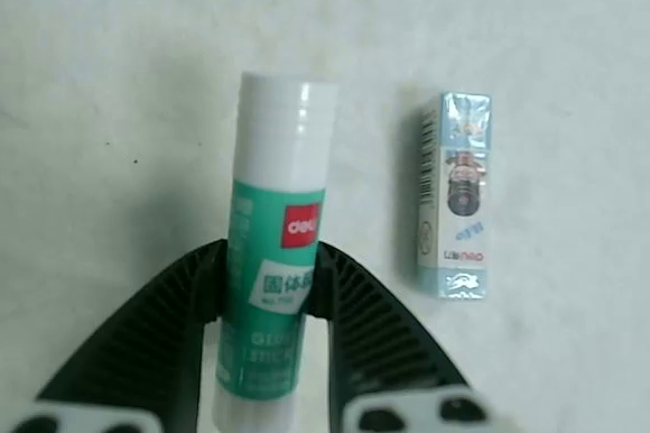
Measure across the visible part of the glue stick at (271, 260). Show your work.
Real span ≈ 2.1 cm
Endpoints: (227, 256), (314, 264)
Span in the image = sqrt((314 - 227)^2 + (264 - 256)^2) = 87 px
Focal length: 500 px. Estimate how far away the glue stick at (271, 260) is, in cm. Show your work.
Depth = focal length * real span / span in the image = 500 * 2.1 / 87 = 12.1 cm
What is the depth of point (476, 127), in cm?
14.9
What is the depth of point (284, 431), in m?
0.126
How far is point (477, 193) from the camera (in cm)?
14.6
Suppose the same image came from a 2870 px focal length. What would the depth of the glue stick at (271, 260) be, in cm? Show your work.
Depth = focal length * real span / span in the image = 2870 * 2.1 / 87 = 69.3 cm
